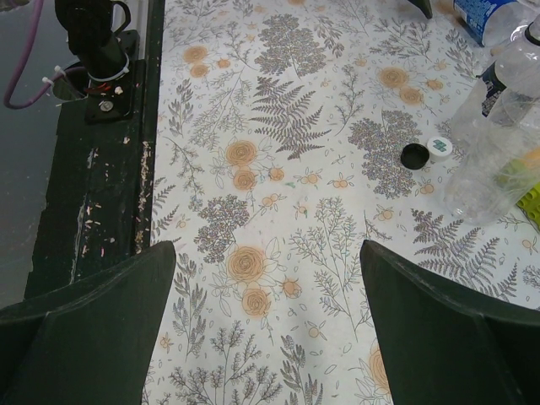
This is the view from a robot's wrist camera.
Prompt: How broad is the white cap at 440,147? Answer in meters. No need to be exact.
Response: I'd estimate 0.03 m.

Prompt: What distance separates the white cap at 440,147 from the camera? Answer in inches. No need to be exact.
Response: 15 in, roughly.

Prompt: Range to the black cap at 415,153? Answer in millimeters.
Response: The black cap at 415,153 sits about 388 mm away.

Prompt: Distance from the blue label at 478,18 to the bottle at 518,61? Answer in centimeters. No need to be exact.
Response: Roughly 21 cm.

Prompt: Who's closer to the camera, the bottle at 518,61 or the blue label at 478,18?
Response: I'd say the bottle.

